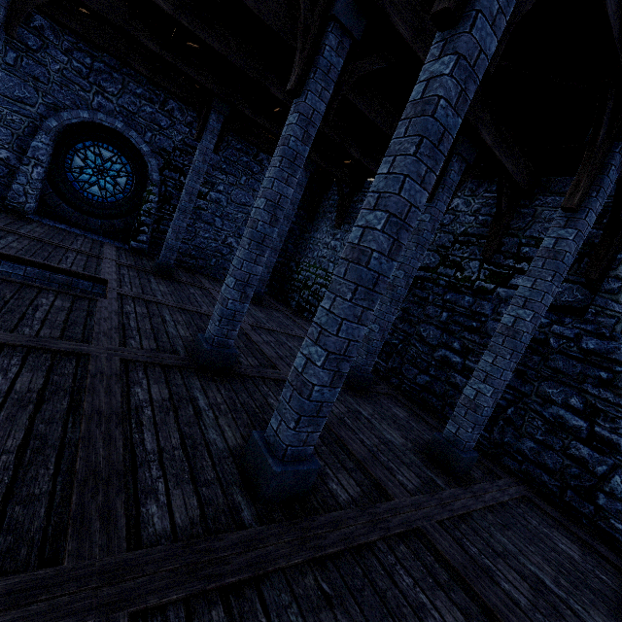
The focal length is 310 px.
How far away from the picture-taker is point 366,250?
2.52 metres

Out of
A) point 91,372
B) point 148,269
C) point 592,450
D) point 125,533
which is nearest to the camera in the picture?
point 125,533

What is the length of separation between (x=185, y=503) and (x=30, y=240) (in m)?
8.45

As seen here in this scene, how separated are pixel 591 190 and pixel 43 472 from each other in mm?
6623

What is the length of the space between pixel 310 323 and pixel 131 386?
8.86 meters

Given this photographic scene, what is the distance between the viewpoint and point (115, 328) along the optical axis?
189 inches

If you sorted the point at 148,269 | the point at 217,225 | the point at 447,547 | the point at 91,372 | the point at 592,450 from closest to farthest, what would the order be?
the point at 447,547, the point at 91,372, the point at 592,450, the point at 148,269, the point at 217,225

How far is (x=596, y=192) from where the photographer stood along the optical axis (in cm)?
416

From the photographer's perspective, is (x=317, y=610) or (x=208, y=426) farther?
(x=208, y=426)

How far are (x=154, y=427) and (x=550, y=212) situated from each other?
8475 mm

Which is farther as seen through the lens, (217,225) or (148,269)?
(217,225)

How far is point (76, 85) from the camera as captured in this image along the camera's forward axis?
934 cm

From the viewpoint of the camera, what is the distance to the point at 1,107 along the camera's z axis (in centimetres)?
873

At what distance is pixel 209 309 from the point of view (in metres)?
8.16

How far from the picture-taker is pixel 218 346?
4754 millimetres

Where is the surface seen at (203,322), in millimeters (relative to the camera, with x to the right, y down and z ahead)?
(-2400, 250, 6949)

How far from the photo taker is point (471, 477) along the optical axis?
16.0 ft

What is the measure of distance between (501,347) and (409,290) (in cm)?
475

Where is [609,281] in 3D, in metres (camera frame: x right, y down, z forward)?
(5.49, -0.54, 5.71)

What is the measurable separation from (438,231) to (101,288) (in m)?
8.77

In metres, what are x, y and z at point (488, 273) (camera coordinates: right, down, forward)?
(4.32, -0.91, 7.58)

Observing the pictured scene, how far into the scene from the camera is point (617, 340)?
5.37 meters

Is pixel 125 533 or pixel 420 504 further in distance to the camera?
pixel 420 504
